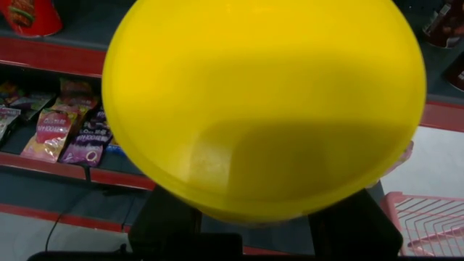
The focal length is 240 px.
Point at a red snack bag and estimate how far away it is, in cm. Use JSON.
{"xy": [46, 144], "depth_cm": 70.9}
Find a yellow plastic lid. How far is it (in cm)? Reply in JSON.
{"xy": [264, 90], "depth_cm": 6.5}
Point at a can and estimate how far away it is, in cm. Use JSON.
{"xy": [444, 30], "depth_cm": 43.5}
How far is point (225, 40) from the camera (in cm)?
7.1
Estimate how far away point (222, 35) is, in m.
0.07
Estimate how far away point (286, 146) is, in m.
0.06
